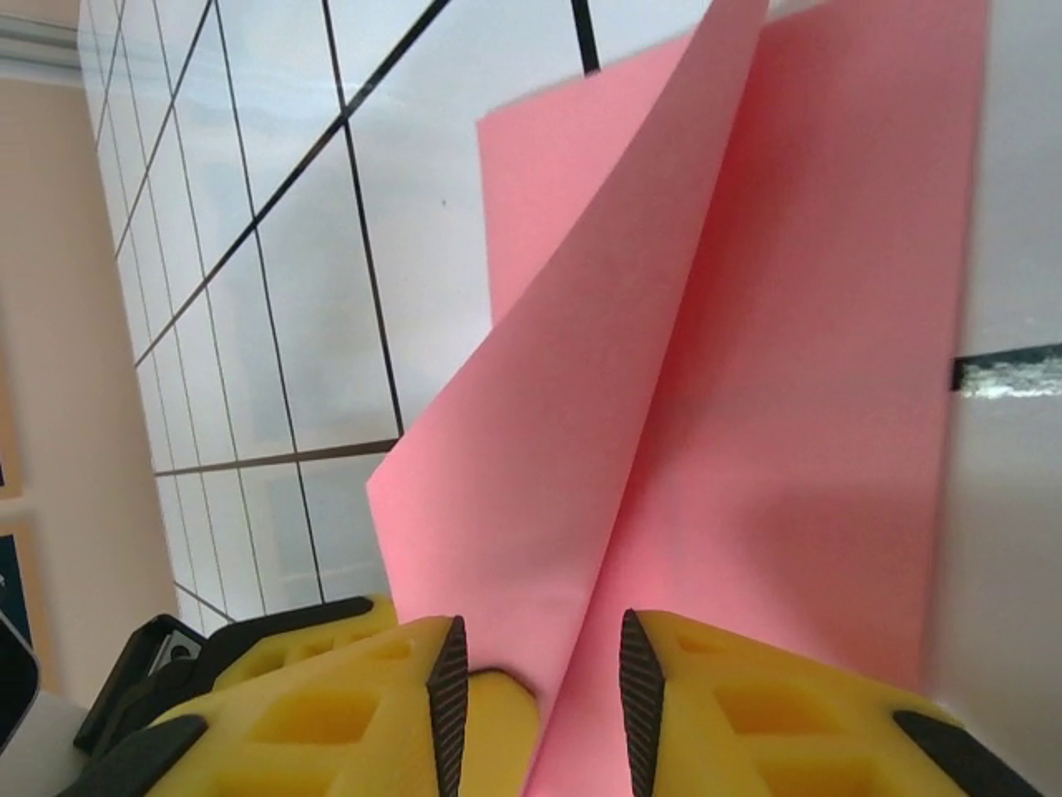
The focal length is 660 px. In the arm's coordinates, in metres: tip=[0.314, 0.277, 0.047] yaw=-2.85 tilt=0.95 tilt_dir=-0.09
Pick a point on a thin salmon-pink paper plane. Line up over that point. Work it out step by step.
Thin salmon-pink paper plane: at (694, 422)
Where the gripper would land: (703, 581)
Offset right in the picture ≈ -0.002 m
Offset up in the picture ≈ 0.029 m
Picture right, in the arm's axes = (cos(yaw), sin(yaw)) = (cos(-2.85), sin(-2.85)) = (-0.958, -0.287)
Picture up, in the arm's axes = (-sin(yaw), cos(yaw)) = (0.287, -0.958)
Move = offset right · picture right + offset up · picture up = -0.002 · (-0.958, -0.287) + 0.029 · (0.287, -0.958) = (0.010, -0.027) m
New position = tip + move = (0.314, 0.277) + (0.010, -0.027) = (0.324, 0.250) m
Length of the move = √(0.010² + (-0.027)²) = 0.029 m
Lined up before the move (within 0.02 m)? 0.029 ≥ 0.02, so no
